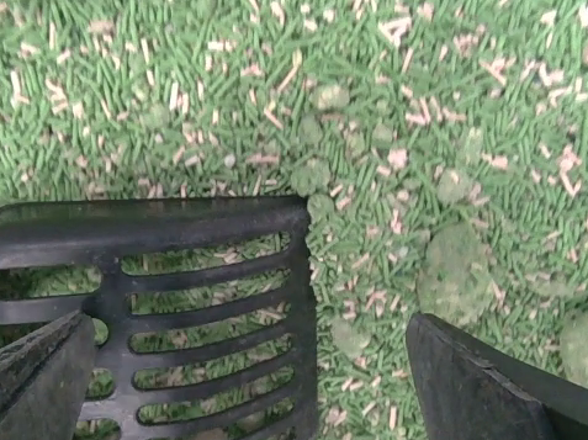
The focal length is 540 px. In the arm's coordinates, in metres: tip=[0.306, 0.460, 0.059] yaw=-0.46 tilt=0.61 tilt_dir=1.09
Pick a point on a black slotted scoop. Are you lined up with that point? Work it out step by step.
Black slotted scoop: pixel (202, 417)
Spot straight below the gripper: (252, 295)
Offset right in the picture ≈ -0.016 m
Offset up in the picture ≈ -0.038 m
Picture right, in the arm's axes = (cos(yaw), sin(yaw)) = (cos(-0.46), sin(-0.46)) = (0.896, -0.444)
Picture up, in the arm's axes = (-sin(yaw), cos(yaw)) = (0.444, 0.896)
Move = offset right × picture right + offset up × picture up = -0.016 × (0.896, -0.444) + (-0.038) × (0.444, 0.896) = (-0.031, -0.027) m
Target = tip + move = (0.306, 0.460) + (-0.031, -0.027) = (0.275, 0.433) m
Distance to move = √((-0.031)² + (-0.027)²) = 0.041 m
Lined up (within 0.02 m)? 0.041 ≥ 0.02, so no
